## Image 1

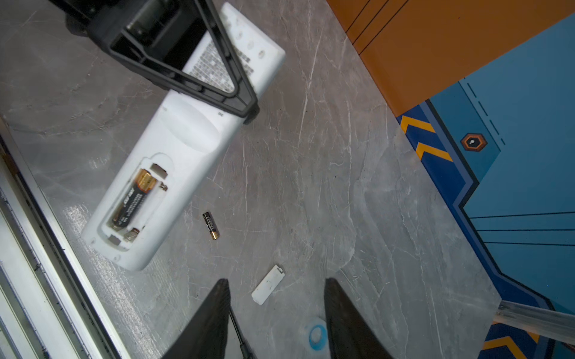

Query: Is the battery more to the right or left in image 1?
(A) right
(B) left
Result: B
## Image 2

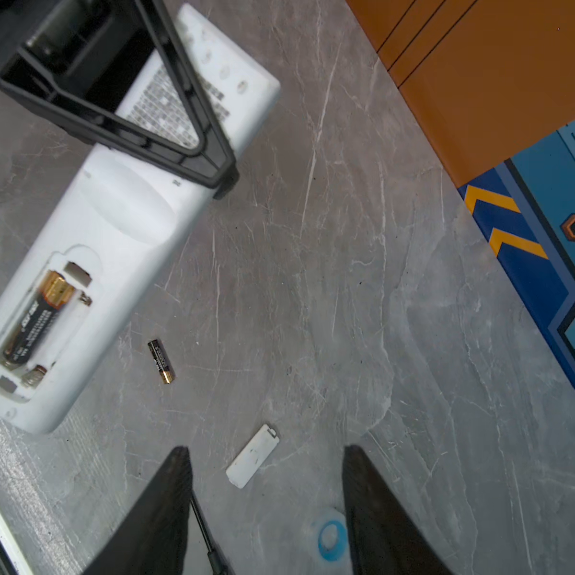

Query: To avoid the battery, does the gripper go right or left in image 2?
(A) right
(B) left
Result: A
